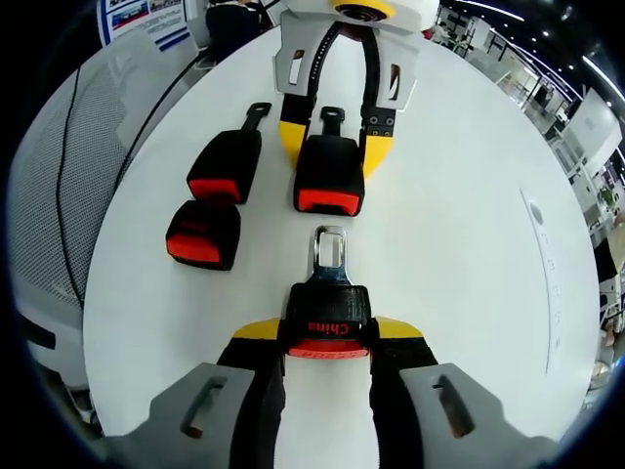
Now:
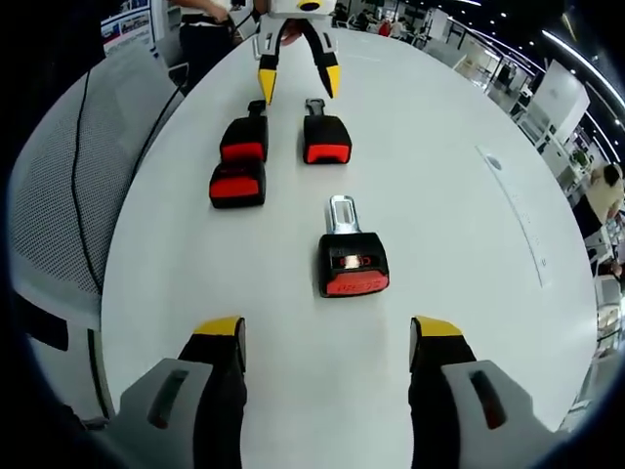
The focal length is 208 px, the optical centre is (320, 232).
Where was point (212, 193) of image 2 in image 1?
[169, 249]
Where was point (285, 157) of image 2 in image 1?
[274, 192]
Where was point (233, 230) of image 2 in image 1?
[194, 295]
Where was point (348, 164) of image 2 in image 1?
[356, 217]
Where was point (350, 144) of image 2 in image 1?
[361, 193]
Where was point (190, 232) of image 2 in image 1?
[153, 283]
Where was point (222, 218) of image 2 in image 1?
[184, 275]
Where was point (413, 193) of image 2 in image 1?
[436, 270]
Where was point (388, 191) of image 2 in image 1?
[403, 265]
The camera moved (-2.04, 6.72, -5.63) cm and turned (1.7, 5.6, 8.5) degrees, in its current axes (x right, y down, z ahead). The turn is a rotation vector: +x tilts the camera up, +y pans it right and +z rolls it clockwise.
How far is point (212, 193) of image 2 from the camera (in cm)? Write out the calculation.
In image 1: (169, 249)
Lens distortion: too large to triangulate
Depth: about 16.6 cm
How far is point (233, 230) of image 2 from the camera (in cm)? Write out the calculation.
In image 1: (194, 295)
Lens distortion: too large to triangulate
Depth: about 17.5 cm
